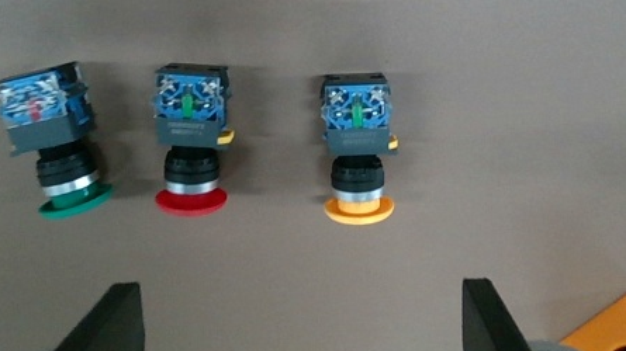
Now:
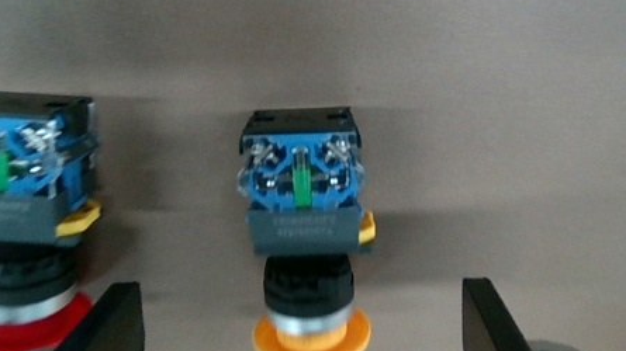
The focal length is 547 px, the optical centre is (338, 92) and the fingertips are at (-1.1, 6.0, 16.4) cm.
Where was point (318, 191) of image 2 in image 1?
[366, 118]
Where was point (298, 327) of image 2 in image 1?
[351, 198]
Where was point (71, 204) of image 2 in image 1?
[221, 127]
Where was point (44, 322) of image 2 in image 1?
[203, 196]
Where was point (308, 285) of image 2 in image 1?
[359, 173]
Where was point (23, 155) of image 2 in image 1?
[201, 97]
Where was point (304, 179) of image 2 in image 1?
[359, 111]
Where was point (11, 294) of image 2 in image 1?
[189, 177]
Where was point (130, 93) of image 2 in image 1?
[249, 63]
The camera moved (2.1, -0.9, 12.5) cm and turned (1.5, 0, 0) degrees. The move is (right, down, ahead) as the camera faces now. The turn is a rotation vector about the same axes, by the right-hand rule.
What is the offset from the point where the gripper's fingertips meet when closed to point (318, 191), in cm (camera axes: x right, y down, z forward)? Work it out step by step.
In image 1: (366, 118)
Lens distortion: small
With the camera's turn undone = (366, 118) rotated by (-1.5, 0, 0) degrees = (366, 132)
Disparity in y = 132 - 191 = -59 px
Pixels from centre = 132 - 92 = 40 px
Depth = (focal length * move down - pixels from centre * move ahead) / disparity = (547 * (-0.9) - 40 * 12.5) / (-59) = (-492.3 - 500) / (-59) = -992.3 / (-59) = 16.8 cm
Right of the camera = (x - centre x) * depth / focal length = (318 - 338) * 16.8 / 547 = -0.6 cm
Down from the camera = (y - centre y) * depth / focal length = (191 - 92) * 16.8 / 547 = 3.0 cm
From the fingertips = (right, down, depth) - fingertips = (-0.6, 3.0, 16.8) - (-1.1, 6.0, 16.4) = (0.5, -3.0, 0.4) cm
Is that point where the fingertips would close? no
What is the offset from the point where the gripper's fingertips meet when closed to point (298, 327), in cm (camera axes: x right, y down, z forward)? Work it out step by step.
In image 1: (351, 198)
Lens distortion: small
With the camera's turn undone = (351, 198) rotated by (-1.5, 0, 0) degrees = (351, 213)
Disparity in y = 213 - 327 = -114 px
Pixels from centre = 213 - 92 = 121 px
Depth = (focal length * move down - pixels from centre * move ahead) / disparity = (547 * (-0.9) - 121 * 12.5) / (-114) = (-492.3 - 1512.5) / (-114) = -2004.8 / (-114) = 17.6 cm
Right of the camera = (x - centre x) * depth / focal length = (298 - 338) * 17.6 / 547 = -1.3 cm
Down from the camera = (y - centre y) * depth / focal length = (327 - 92) * 17.6 / 547 = 7.6 cm
From the fingertips = (right, down, depth) - fingertips = (-1.3, 7.6, 17.6) - (-1.1, 6.0, 16.4) = (-0.2, 1.6, 1.2) cm
Is that point where the fingertips would close? maybe
